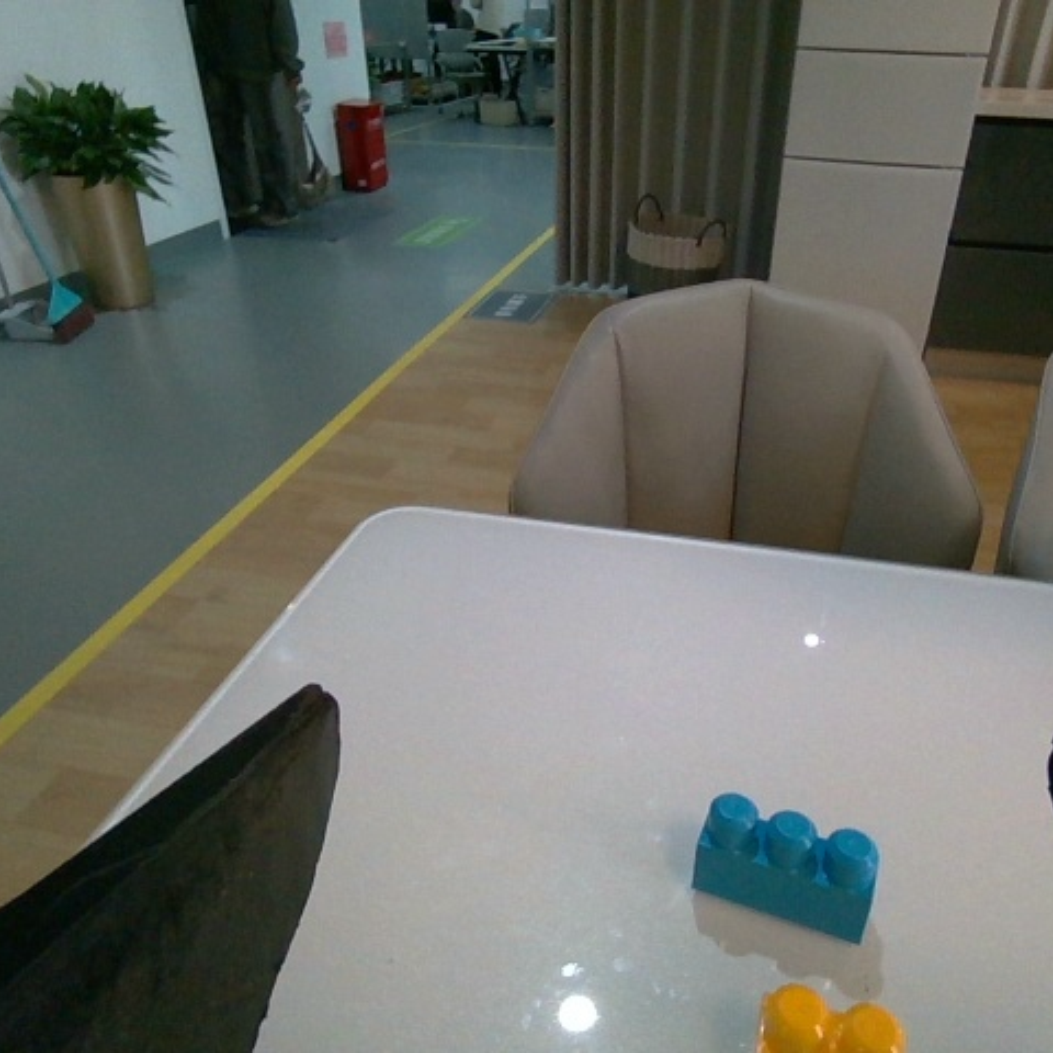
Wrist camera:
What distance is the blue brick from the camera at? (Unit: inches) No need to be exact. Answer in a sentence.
It's 18 inches away.
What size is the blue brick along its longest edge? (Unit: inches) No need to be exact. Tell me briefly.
Looks like 4 inches.
